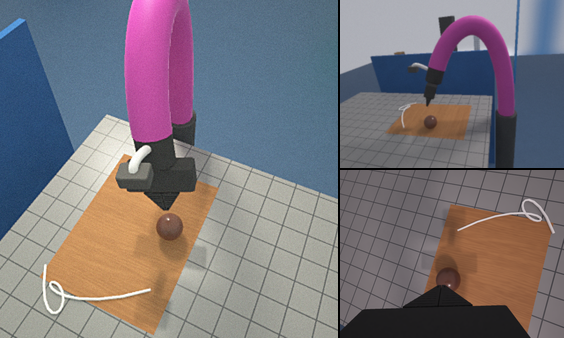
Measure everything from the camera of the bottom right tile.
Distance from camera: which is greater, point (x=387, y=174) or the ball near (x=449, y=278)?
point (x=387, y=174)

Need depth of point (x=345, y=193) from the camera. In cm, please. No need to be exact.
33

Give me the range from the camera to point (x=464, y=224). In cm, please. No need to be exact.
25

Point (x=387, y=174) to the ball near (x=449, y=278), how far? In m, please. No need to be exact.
0.39

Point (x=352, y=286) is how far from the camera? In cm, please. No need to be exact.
28

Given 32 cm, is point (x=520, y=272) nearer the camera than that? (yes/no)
Yes

